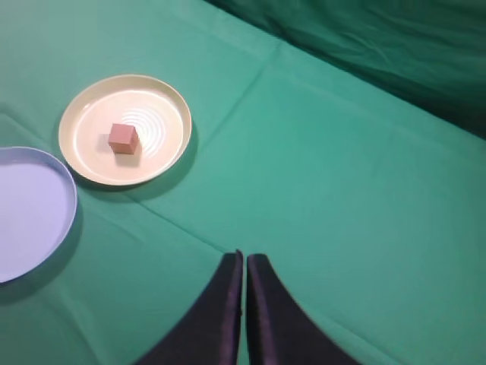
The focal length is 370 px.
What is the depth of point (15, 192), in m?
0.514
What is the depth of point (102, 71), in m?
0.633
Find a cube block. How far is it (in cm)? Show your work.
Pixel: (124, 141)
Endpoints: (122, 153), (125, 125)
Apparent span = sqrt((125 - 122)**2 + (153 - 125)**2) = 28 px
True span ~ 4.1 cm
Depth = focal length * true span / apparent span = 370 * 4.1 / 28 = 54.2 cm
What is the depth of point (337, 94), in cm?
62.3
